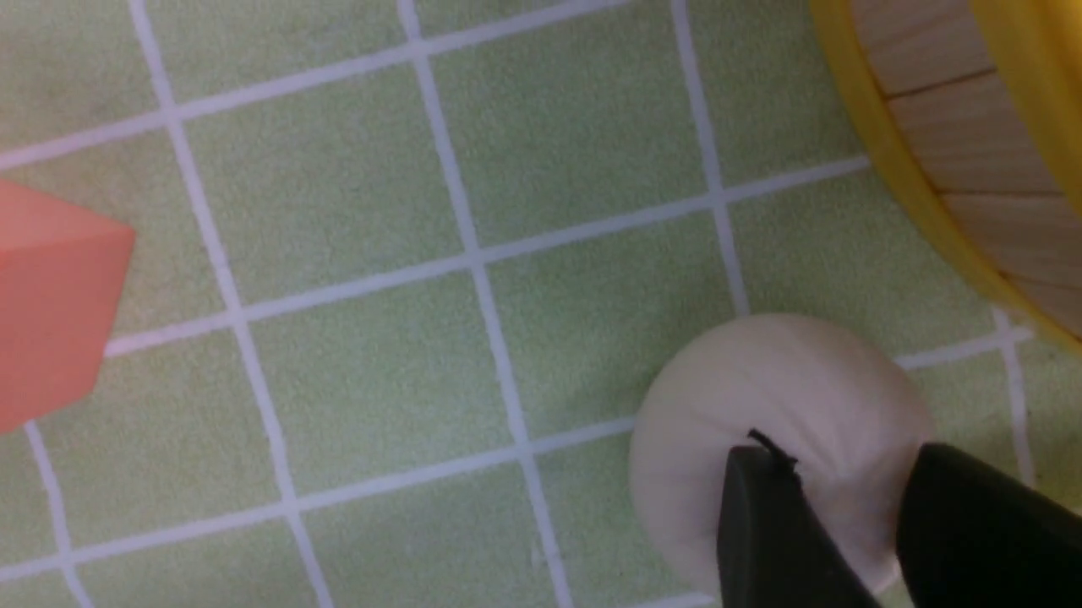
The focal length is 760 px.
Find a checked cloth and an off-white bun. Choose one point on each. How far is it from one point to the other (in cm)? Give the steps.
Checked cloth: at (338, 355), depth: about 15.4 cm
Off-white bun: at (761, 397), depth: about 12.1 cm
Difference in the image plane: about 7.6 cm
Depth difference = 15.4 - 12.1 = 3.3 cm
Distance = sqrt(difference in the image plane^2 + depth difference^2) = sqrt(7.6^2 + 3.3^2) = 8.3 cm
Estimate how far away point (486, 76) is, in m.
0.145
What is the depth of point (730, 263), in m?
0.149
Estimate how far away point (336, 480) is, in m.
0.157
